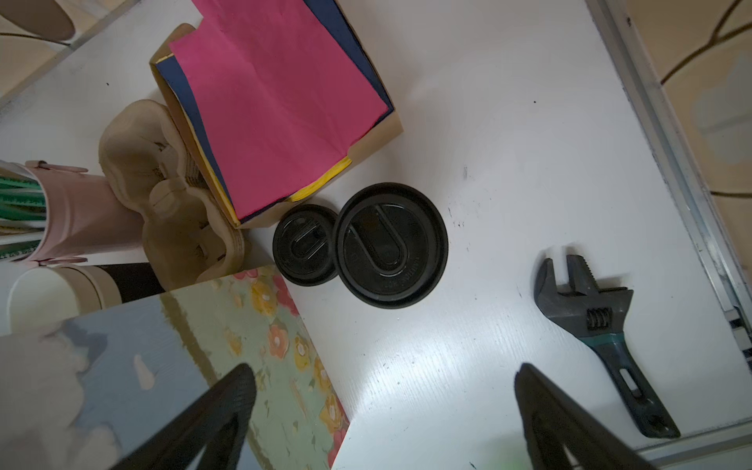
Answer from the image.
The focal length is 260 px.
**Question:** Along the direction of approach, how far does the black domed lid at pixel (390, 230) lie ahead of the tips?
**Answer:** 10.7 centimeters.

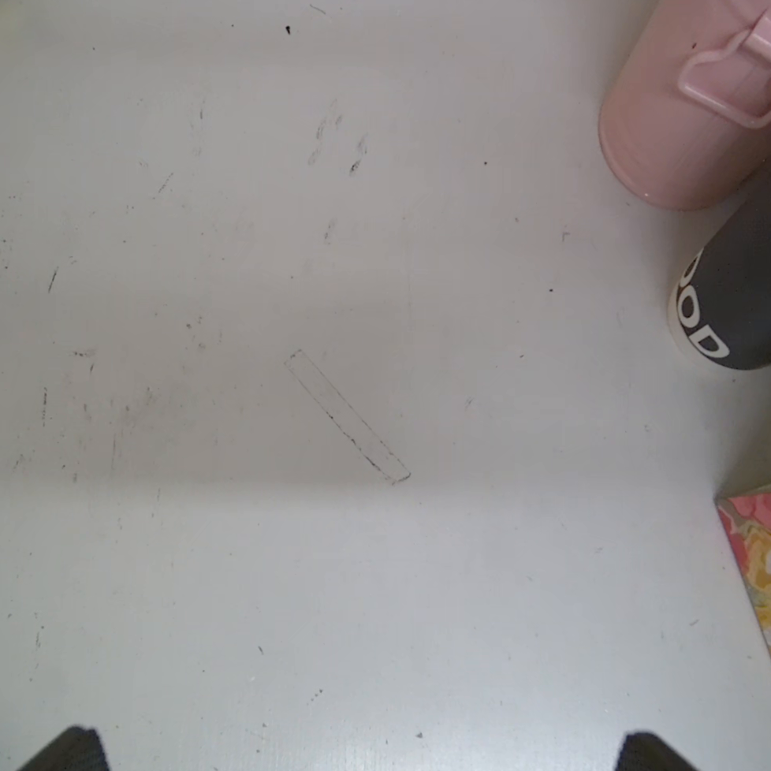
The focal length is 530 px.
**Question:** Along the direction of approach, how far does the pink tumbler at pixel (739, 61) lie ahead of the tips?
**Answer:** 20.5 centimeters.

